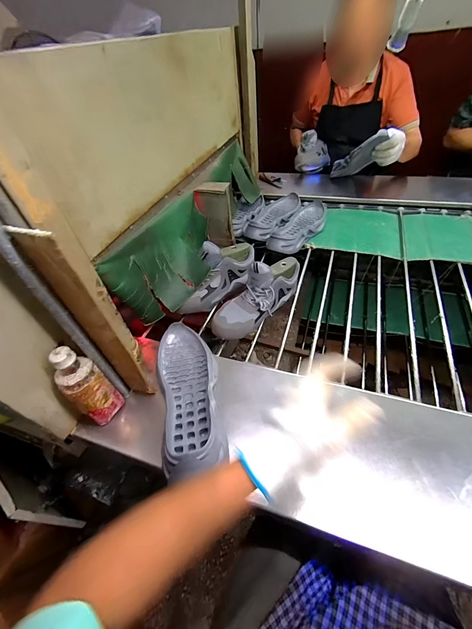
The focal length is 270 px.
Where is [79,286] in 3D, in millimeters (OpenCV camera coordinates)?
(-196, -36, 339)

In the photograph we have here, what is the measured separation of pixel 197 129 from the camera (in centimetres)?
73.1

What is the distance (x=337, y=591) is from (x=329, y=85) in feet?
5.089

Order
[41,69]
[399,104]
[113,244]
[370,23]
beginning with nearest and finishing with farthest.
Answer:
[41,69] → [113,244] → [370,23] → [399,104]

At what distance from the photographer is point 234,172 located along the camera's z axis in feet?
3.306

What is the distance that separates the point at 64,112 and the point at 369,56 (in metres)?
1.181

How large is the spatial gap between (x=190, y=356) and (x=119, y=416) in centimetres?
18.1

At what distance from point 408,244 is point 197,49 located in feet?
2.643

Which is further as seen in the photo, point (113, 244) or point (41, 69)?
point (113, 244)

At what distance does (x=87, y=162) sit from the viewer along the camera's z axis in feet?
1.466

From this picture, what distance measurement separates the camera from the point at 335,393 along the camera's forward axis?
0.513 m

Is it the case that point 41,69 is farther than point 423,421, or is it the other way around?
point 423,421

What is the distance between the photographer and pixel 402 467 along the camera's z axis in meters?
0.431

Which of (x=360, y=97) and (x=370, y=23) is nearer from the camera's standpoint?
(x=370, y=23)

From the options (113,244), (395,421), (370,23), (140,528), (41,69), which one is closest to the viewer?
(140,528)

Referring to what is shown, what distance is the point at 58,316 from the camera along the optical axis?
0.394 meters

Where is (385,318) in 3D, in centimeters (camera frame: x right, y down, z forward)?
(58.0, 1.7, 104.9)

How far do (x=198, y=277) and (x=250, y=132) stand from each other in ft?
2.326

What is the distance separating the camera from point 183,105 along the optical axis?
25.63 inches

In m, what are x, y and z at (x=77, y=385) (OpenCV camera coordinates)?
(-0.255, 0.115, 0.436)

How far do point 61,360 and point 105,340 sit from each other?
6.7 centimetres

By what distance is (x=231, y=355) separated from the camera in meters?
0.925

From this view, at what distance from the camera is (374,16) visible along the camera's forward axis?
2.996 feet
